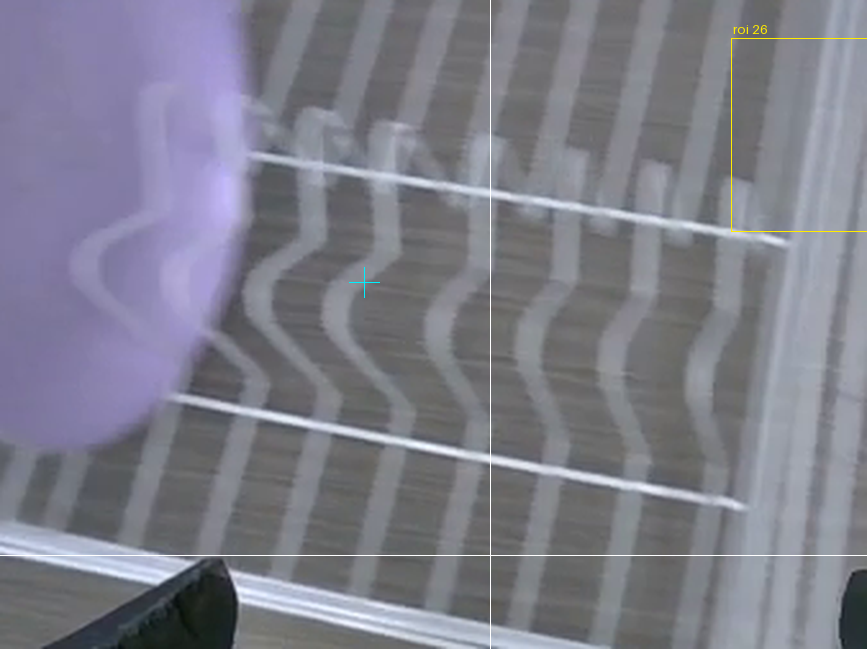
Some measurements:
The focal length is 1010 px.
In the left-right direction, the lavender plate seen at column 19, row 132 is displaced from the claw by 0.161 metres left.
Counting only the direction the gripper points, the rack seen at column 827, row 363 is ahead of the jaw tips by 0.211 metres.
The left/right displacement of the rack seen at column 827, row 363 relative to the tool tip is 0.108 metres right.
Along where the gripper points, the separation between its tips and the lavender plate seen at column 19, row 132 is 0.190 metres.
